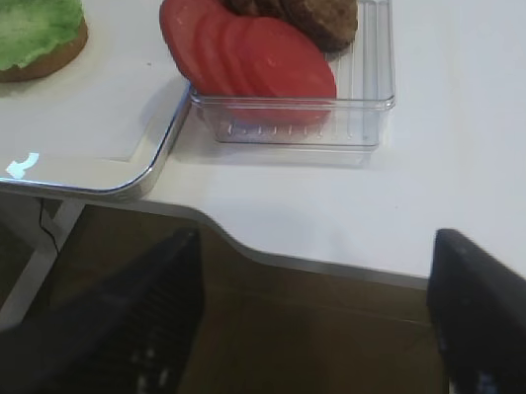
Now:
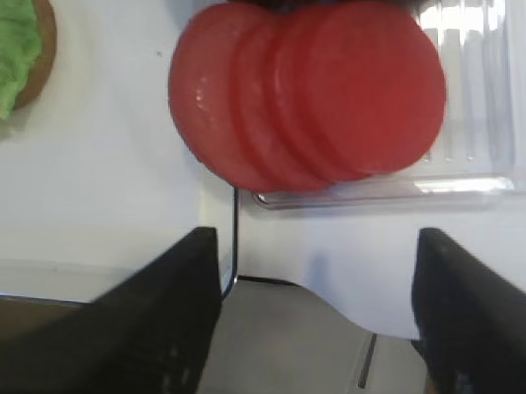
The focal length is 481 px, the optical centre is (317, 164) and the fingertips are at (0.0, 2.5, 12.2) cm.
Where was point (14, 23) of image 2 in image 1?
[62, 28]
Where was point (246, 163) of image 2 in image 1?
[195, 60]
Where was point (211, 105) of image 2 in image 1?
[184, 21]
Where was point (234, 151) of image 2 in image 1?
[191, 49]
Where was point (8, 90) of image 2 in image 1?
[35, 51]
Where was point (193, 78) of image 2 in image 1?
[177, 5]
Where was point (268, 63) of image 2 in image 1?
[225, 25]
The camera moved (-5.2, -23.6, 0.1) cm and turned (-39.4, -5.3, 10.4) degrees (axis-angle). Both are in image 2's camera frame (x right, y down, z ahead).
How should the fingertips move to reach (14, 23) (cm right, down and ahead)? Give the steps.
Same point in image 1: (62, 28)
Lens distortion: small
Without the rotation = (62, 28) rotated by (39.4, 5.3, -10.4) degrees = (-78, -396)
Disparity in y = -396 - 23 = -419 px
Pixels from centre = -396 - 164 = -560 px
Depth = (focal length * move down - pixels from centre * move ahead) / disparity = (481 * (-23.6) - (-560) * 0.1) / (-419) = (-11351.6 - (-56)) / (-419) = -11295.6 / (-419) = 27.0 cm
Right of the camera: about -16.8 cm
Down from the camera: about -7.9 cm
Offset = (right, down, depth) - fingertips = (-16.8, -7.9, 27.0) - (0.0, 2.5, 12.2) = (-16.8, -10.4, 14.8) cm
Would the fingertips close on that exact spot? no
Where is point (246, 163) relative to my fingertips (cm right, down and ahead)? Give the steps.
Same point in image 1: (195, 60)
Lens distortion: small
Without the rotation = (195, 60) rotated by (39.4, 5.3, -10.4) degrees = (126, -386)
Disparity in y = -386 - 163 = -549 px
Pixels from centre = -386 - 164 = -550 px
Depth = (focal length * move down - pixels from centre * move ahead) / disparity = (481 * (-23.6) - (-550) * 0.1) / (-549) = (-11351.6 - (-55)) / (-549) = -11296.6 / (-549) = 20.6 cm
Right of the camera = (x - centre x) * depth / focal length = (246 - 317) * 20.6 / 481 = -3.0 cm
Down from the camera = (y - centre y) * depth / focal length = (163 - 164) * 20.6 / 481 = 0.0 cm
Offset = (right, down, depth) - fingertips = (-3.0, 0.0, 20.6) - (0.0, 2.5, 12.2) = (-3.0, -2.5, 8.4) cm
Would the fingertips close on that exact spot? no
